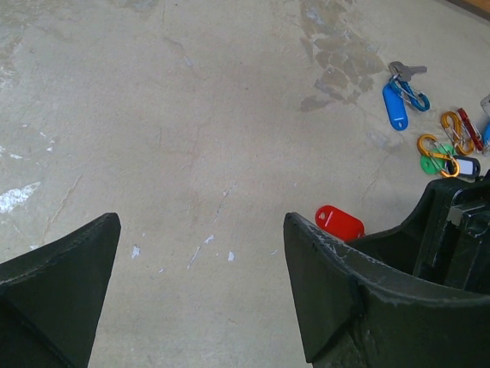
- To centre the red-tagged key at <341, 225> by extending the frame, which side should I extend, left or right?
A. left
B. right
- B
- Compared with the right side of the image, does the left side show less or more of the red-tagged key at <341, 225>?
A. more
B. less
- B
